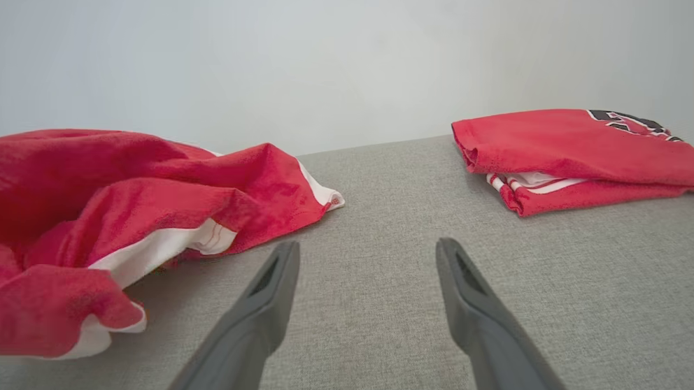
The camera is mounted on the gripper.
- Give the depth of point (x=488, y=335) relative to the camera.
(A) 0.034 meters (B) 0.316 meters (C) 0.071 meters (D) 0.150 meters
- C
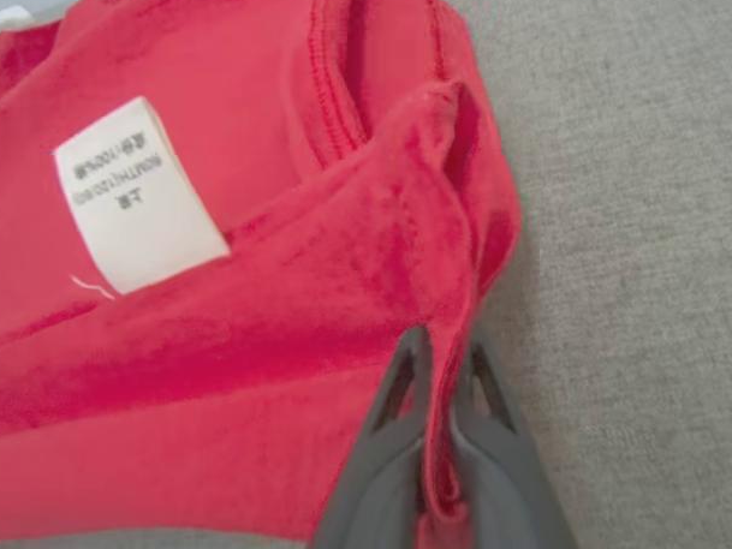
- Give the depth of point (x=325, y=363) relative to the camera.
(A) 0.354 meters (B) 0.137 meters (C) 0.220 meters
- B
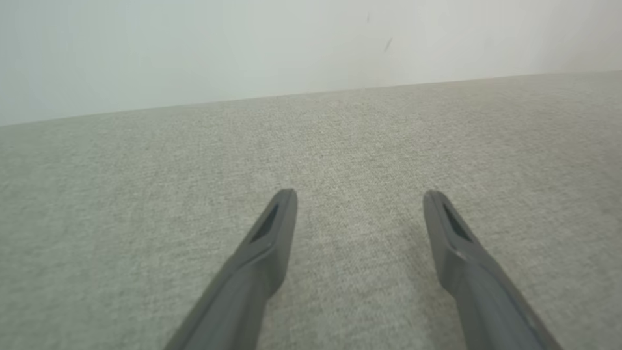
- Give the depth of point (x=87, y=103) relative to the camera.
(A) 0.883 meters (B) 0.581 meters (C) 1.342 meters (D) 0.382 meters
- D
